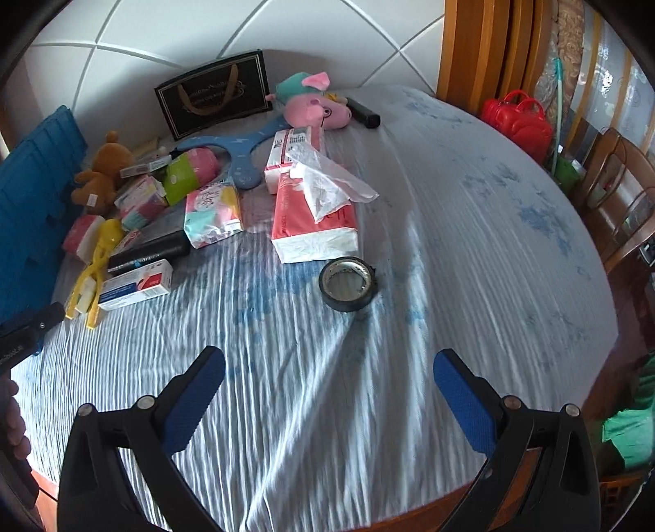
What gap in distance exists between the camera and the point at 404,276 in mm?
264

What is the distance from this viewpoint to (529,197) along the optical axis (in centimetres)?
33.2

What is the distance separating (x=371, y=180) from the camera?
1.163ft

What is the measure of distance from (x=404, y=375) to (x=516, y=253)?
0.234 metres

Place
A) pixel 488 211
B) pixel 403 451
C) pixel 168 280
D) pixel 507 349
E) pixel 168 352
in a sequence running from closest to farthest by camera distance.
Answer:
pixel 403 451, pixel 507 349, pixel 168 352, pixel 168 280, pixel 488 211

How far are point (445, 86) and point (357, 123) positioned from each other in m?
0.476

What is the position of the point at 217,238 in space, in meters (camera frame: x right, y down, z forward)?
(-0.141, -0.049, 0.303)

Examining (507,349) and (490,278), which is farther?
(490,278)

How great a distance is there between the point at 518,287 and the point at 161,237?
47.2cm

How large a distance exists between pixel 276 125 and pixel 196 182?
222mm

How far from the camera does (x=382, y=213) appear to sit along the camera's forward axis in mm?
317

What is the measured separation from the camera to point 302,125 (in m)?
0.417

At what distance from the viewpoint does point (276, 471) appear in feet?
0.553

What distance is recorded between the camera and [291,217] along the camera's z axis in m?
0.253

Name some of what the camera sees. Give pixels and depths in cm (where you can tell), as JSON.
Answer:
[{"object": "red case", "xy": [517, 120]}, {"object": "red tissue pack", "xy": [310, 222], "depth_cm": 24.7}, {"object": "black tape roll", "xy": [347, 283], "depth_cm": 26.5}]

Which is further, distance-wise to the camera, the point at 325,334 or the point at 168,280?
the point at 168,280

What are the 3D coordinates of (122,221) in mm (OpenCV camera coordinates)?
(-340, -92, 309)

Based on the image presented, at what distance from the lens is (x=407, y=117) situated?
484 mm
